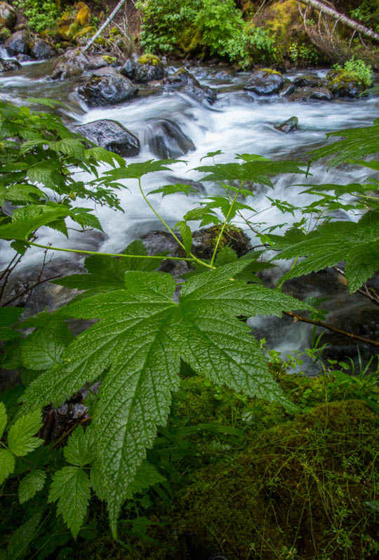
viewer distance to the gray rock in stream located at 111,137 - 3.7 m
